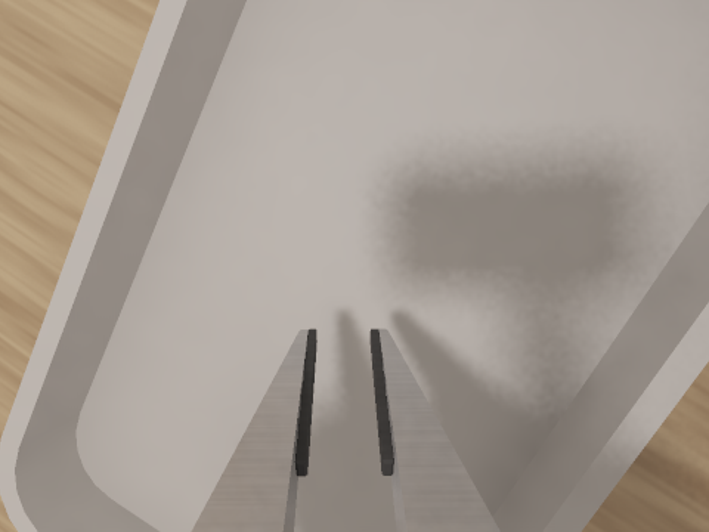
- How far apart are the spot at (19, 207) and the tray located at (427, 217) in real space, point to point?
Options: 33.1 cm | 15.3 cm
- 15.3 cm
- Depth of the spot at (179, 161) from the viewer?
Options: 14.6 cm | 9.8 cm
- 14.6 cm
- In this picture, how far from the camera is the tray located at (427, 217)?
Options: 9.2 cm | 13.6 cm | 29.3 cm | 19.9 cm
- 13.6 cm
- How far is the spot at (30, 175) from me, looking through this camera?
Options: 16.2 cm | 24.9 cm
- 16.2 cm
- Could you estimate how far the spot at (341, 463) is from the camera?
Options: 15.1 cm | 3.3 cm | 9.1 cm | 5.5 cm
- 15.1 cm
